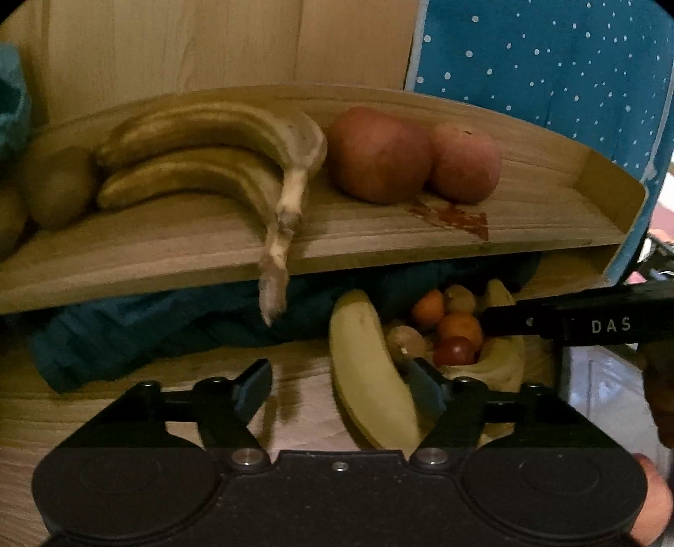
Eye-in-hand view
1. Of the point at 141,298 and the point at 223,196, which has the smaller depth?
point at 141,298
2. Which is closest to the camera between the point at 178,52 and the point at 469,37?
point at 178,52
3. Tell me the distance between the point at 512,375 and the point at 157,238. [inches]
8.4
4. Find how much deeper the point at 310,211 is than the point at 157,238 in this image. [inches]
1.2
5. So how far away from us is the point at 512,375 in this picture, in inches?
6.2
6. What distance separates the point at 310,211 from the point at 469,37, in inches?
8.5
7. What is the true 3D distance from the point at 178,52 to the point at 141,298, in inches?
6.8
